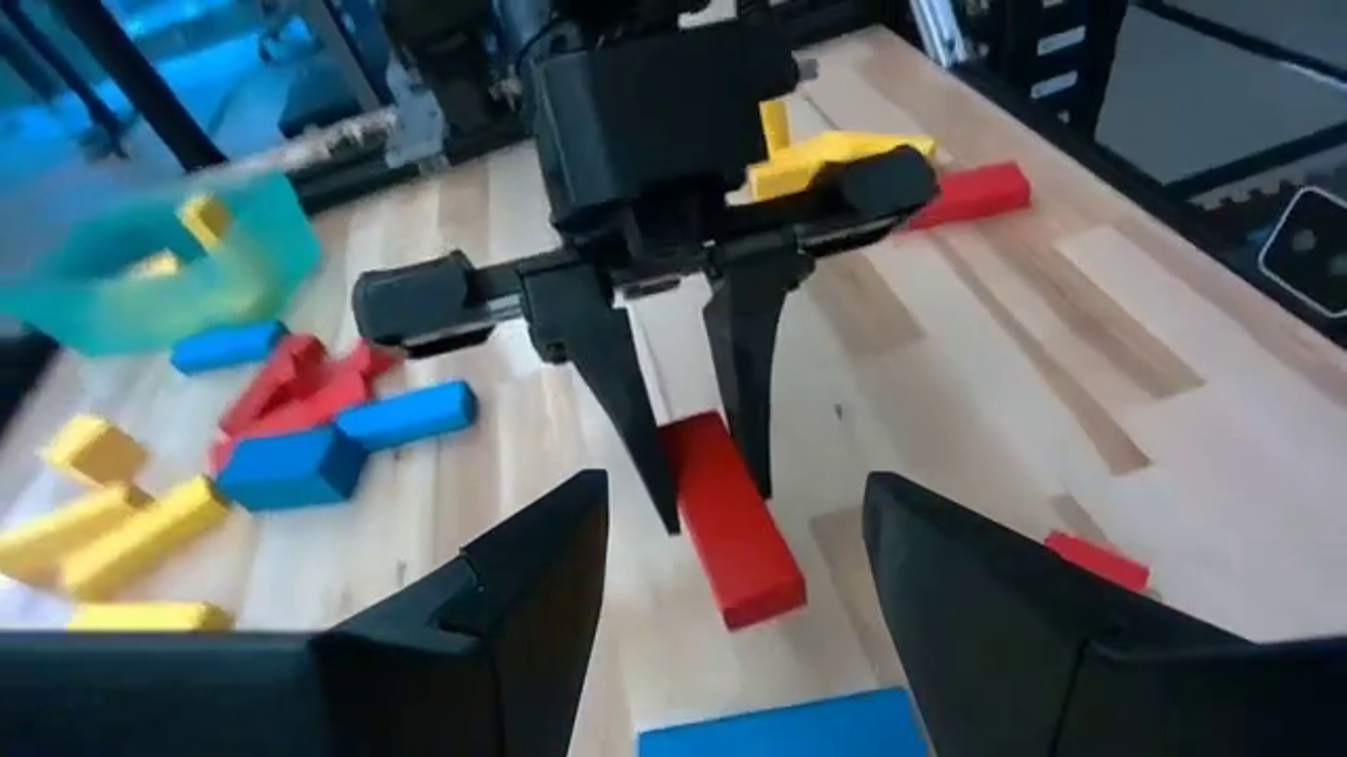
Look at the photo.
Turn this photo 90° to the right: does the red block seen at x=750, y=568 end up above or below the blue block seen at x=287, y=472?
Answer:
Below
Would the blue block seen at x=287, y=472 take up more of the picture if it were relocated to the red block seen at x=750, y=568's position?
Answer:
Yes
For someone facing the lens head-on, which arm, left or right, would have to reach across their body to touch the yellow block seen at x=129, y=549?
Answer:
Left
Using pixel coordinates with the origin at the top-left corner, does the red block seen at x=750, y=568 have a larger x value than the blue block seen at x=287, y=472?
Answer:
Yes
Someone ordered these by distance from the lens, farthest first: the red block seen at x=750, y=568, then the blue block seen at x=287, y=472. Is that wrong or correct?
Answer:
Wrong
